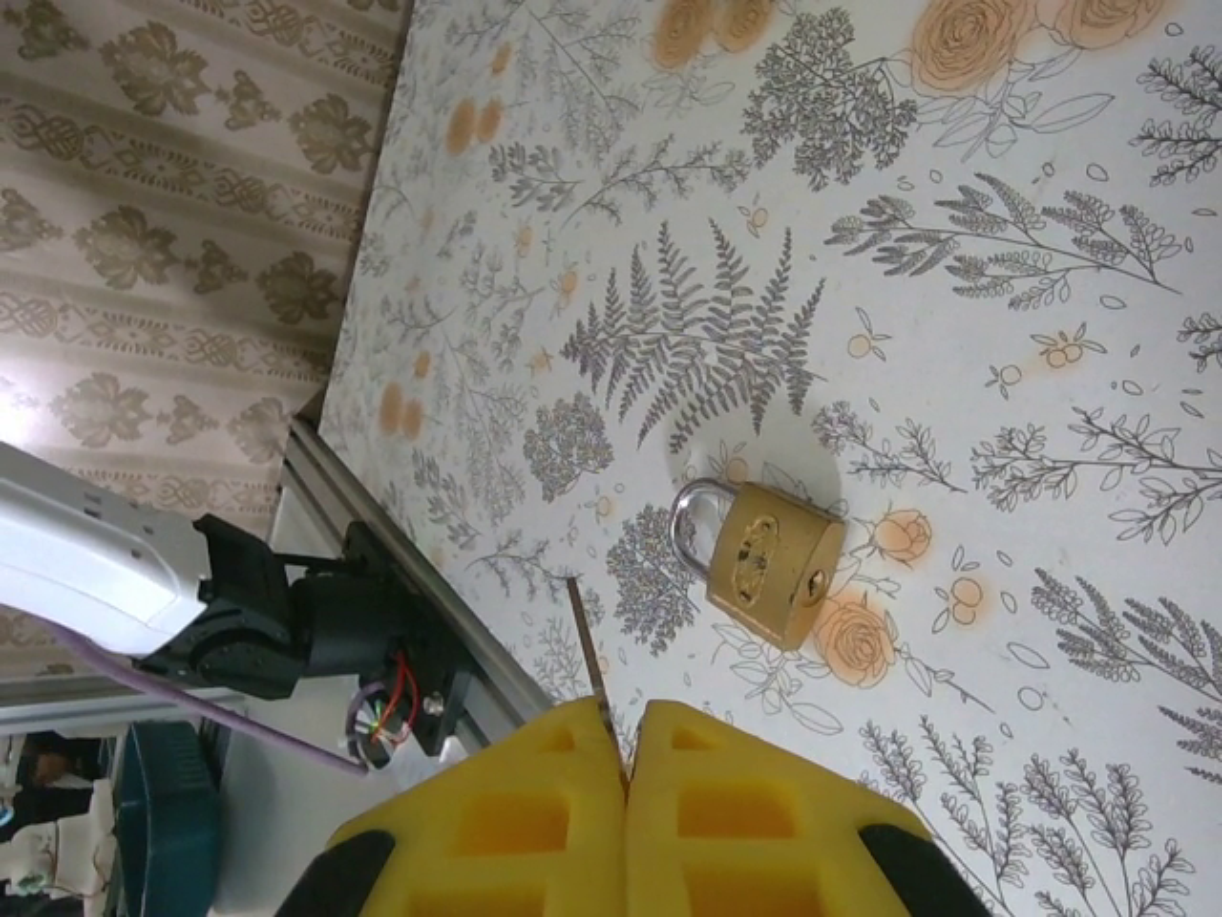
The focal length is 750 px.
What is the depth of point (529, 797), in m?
0.071
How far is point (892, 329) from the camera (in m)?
0.244
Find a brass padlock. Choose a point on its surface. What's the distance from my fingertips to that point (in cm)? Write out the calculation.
Where the fingertips would meet: pixel (626, 742), depth ≈ 9.3 cm
Brass padlock: pixel (770, 572), depth ≈ 25.1 cm
Ahead = object depth − fingertip depth = 25.1 − 9.3 = 15.8 cm
Right of the fingertips ≈ 5.1 cm
Down from the fingertips ≈ 0.3 cm
Total distance = √(ahead² + right² + down²) = √(15.8² + 5.1² + 0.3²) = 16.6 cm
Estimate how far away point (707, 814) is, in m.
0.072
